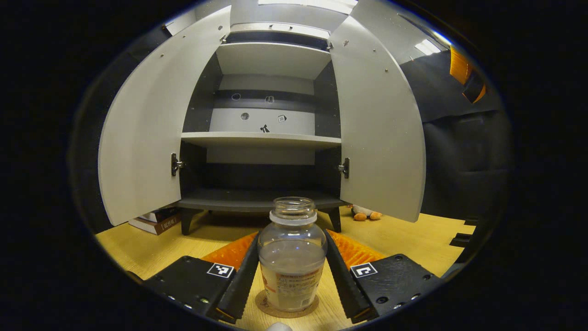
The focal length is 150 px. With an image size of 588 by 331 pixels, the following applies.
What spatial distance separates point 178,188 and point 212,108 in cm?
43.7

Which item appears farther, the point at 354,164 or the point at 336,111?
the point at 336,111

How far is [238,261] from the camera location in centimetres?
8.5

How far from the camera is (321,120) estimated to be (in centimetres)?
58.2

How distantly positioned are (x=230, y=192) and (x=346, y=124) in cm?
45.8

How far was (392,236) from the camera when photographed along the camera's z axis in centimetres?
36.9

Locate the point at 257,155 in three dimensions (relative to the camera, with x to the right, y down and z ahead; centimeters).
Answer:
(-16.3, -5.9, 59.6)

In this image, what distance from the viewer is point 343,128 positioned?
407 mm

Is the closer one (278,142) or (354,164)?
(354,164)

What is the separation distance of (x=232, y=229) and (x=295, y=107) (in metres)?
0.625

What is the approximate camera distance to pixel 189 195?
35.5 cm

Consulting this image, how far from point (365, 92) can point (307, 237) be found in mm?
364

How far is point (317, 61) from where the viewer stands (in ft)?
1.569

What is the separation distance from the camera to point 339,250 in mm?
102

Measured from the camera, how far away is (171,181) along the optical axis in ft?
0.829

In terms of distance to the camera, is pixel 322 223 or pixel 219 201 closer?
pixel 219 201

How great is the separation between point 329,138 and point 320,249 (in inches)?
13.97

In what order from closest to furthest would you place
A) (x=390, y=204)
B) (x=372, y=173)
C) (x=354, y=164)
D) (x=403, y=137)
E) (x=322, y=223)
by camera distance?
1. (x=403, y=137)
2. (x=390, y=204)
3. (x=372, y=173)
4. (x=354, y=164)
5. (x=322, y=223)

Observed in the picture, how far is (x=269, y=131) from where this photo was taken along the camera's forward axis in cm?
62.3

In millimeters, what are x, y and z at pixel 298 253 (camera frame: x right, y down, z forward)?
(1, 73, 95)

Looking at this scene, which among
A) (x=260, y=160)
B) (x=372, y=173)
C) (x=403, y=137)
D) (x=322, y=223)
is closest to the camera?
(x=403, y=137)

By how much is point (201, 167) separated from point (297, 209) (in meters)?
0.522

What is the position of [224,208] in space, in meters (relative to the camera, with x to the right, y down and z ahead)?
(-0.191, 0.119, 0.349)
